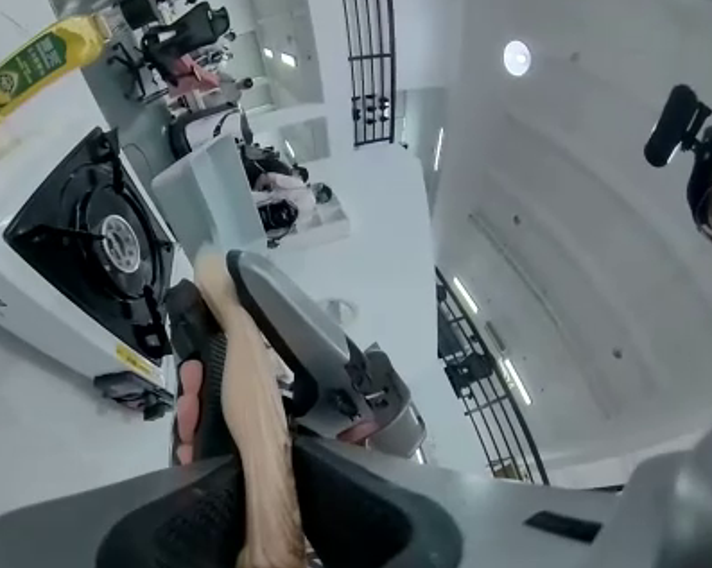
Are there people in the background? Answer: Yes, there are.
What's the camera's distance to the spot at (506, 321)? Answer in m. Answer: 5.74
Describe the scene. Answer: A tilted wide-angle view shows a bright white room with gripper jaws around a long, pale beige object. A portable gas stove and a yellow bottle are on the left. In the background there are office chairs, people, black railings and ceiling lights.
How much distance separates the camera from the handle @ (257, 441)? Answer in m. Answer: 0.07
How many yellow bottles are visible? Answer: There is one yellow bottle.
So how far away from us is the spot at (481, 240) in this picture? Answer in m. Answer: 6.03
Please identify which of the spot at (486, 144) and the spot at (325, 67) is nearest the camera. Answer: spot at (325, 67)
